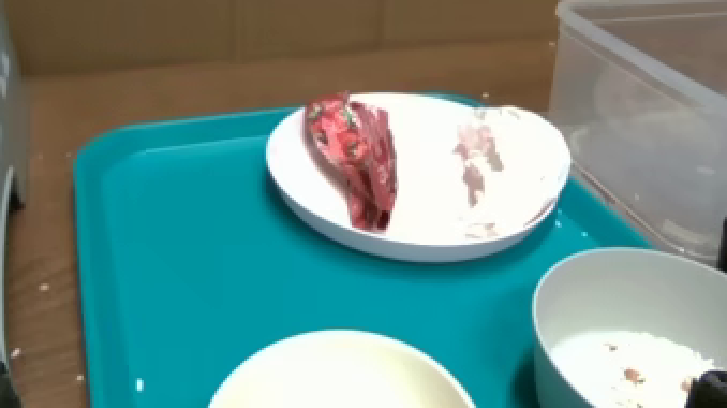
| the spot at [573, 9] distance to camera | 48.0 centimeters |
| nearer to lens (the spot at [475, 80] / the spot at [266, 359]) | the spot at [266, 359] |
| distance to the spot at [88, 84] minus distance to the spot at [365, 243] | 17.1 centimeters |
